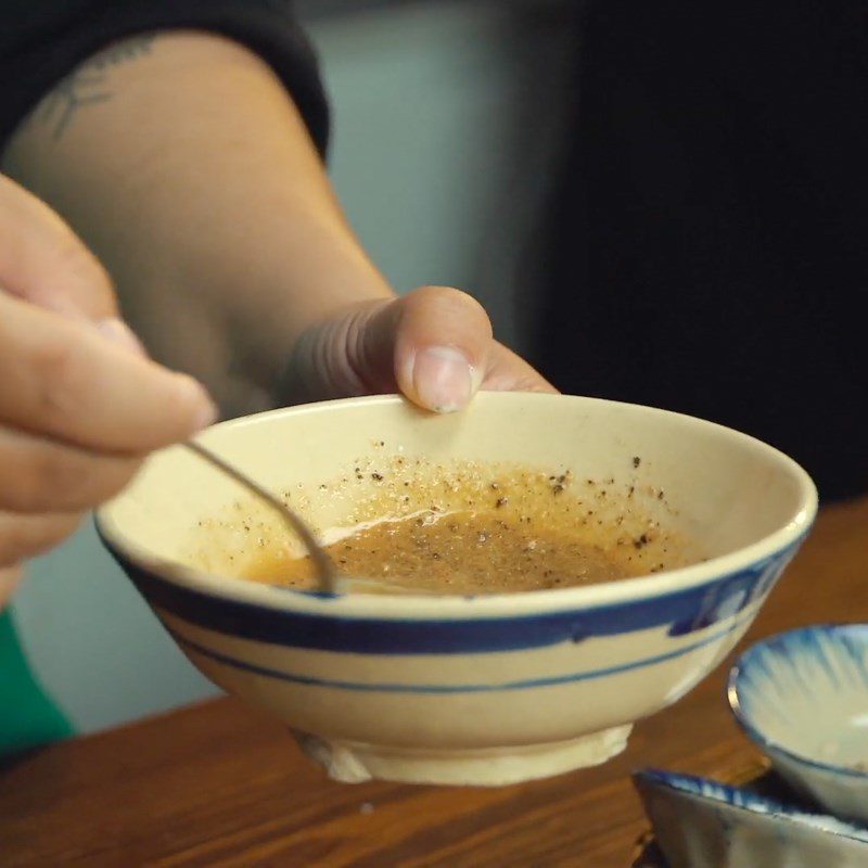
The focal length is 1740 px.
| the ceramic bowl at (477, 642) range from camera | 340 mm |
| depth reading for the metal spoon | 418 mm |
| larger object (the bowl rim at (485, 603) vs the bowl foot) | The bowl rim |
| the bowl rim at (485, 603) distance from viewpoint | 337 mm |
